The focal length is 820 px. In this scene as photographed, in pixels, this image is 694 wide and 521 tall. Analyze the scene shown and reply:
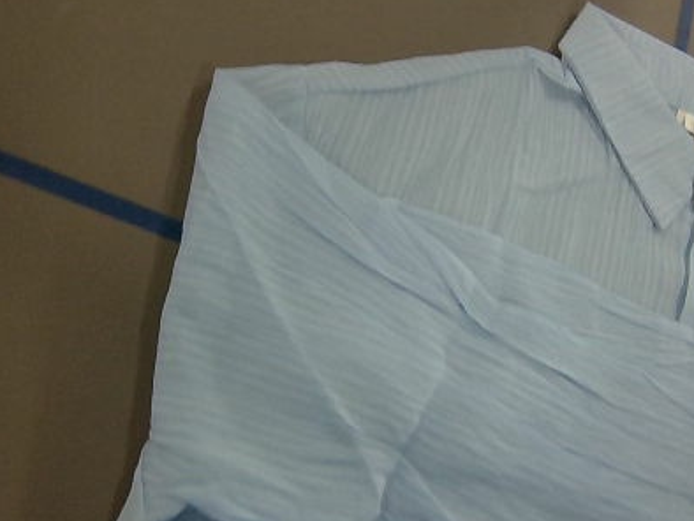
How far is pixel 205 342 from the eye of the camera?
374mm

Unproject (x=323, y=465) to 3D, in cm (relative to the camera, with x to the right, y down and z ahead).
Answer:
(-1.1, 9.4, 37.6)

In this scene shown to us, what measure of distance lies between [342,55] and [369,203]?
82 mm

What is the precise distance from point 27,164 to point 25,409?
0.354ft

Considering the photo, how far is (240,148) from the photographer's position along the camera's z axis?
40.3 cm

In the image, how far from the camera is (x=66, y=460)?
0.35m

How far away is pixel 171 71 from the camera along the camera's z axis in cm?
40.2

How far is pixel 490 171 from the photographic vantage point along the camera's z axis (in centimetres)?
44.0

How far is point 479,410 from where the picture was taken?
40.6cm

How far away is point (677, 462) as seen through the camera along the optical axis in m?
0.43

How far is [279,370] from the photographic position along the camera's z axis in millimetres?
382

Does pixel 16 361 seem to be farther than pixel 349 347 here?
No

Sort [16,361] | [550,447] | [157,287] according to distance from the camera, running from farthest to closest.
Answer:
[550,447]
[157,287]
[16,361]

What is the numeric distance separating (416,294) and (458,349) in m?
0.04

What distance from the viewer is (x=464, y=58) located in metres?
0.46

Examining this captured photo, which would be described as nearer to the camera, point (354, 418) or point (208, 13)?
point (354, 418)

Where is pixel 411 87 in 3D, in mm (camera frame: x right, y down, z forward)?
(35, -94, 441)

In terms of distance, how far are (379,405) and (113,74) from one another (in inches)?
7.94

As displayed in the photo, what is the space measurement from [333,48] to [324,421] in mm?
194

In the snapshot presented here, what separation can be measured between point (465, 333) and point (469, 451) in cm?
5.8

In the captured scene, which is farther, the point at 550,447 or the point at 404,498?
the point at 550,447

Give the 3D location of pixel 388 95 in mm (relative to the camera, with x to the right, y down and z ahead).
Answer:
(22, -88, 435)

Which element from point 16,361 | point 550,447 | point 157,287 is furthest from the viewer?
point 550,447
